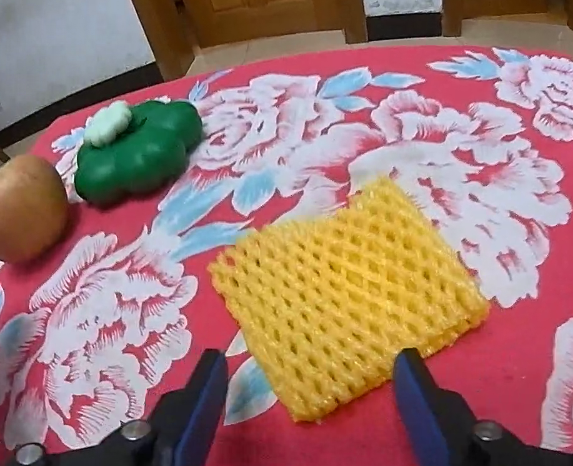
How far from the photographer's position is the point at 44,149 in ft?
1.105

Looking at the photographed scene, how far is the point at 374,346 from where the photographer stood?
4.84 inches

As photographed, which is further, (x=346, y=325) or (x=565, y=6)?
(x=565, y=6)

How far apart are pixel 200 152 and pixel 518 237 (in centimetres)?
19.1

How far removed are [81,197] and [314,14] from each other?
1821 mm

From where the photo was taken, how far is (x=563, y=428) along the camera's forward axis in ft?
0.310

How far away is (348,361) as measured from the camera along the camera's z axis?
122 mm

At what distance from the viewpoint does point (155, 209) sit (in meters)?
0.216

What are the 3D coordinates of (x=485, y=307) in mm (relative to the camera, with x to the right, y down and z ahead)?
(71, 26, 122)

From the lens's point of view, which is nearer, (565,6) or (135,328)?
(135,328)

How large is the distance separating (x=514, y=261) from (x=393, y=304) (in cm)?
6.2

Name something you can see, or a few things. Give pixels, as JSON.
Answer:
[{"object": "yellow foam fruit net", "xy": [347, 298]}]

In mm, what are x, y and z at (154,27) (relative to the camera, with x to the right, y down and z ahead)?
(-619, -957, 1530)

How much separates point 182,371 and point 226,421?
2.9 cm

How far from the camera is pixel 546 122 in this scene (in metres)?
0.198

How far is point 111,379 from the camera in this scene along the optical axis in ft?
0.488

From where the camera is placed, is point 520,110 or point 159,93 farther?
point 159,93

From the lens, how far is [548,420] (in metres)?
0.098
